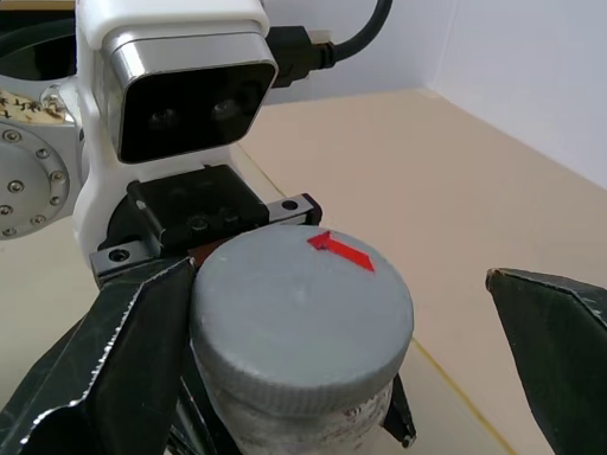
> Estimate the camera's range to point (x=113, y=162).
About 0.148 m
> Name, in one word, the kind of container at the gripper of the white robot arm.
Jar
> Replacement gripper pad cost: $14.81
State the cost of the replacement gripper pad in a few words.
$14.81
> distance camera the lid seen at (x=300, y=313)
About 0.092 m
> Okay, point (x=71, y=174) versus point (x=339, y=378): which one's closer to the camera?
Point (x=339, y=378)
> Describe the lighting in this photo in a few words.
Soft indoor lighting
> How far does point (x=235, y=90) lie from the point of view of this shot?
About 0.126 m
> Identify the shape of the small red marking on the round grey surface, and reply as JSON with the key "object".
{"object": "arrow"}
